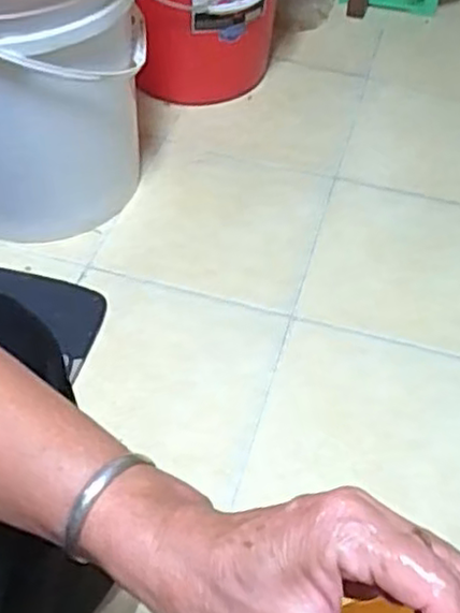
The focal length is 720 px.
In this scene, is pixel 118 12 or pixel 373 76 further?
pixel 373 76

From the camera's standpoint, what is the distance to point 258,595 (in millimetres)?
271

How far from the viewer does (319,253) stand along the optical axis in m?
1.06

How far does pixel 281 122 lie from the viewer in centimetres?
127.0

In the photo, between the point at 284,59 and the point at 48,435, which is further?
the point at 284,59

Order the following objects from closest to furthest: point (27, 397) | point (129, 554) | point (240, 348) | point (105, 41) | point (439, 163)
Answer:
1. point (129, 554)
2. point (27, 397)
3. point (105, 41)
4. point (240, 348)
5. point (439, 163)

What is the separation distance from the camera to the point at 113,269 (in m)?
1.03

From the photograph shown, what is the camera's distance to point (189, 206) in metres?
1.11

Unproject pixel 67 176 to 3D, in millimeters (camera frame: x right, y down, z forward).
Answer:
(-222, -179, 996)

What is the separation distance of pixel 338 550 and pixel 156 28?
100.7 centimetres

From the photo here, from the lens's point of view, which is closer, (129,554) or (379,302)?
(129,554)

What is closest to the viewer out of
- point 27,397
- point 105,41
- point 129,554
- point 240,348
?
point 129,554

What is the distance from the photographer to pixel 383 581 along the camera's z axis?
0.26m

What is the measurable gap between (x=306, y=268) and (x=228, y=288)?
12.2 cm

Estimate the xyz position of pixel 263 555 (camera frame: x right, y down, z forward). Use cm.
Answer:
(1.3, 9.3, 27.5)

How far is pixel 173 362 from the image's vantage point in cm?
93.8

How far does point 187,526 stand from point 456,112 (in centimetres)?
120.8

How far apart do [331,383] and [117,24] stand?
0.52 meters

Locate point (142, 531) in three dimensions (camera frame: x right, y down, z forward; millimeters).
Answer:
(-35, 91, 300)

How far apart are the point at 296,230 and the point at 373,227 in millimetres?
125

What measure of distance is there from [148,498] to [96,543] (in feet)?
0.09

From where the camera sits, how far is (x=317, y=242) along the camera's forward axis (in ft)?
3.52

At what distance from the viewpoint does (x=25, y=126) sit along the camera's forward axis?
91.1 centimetres
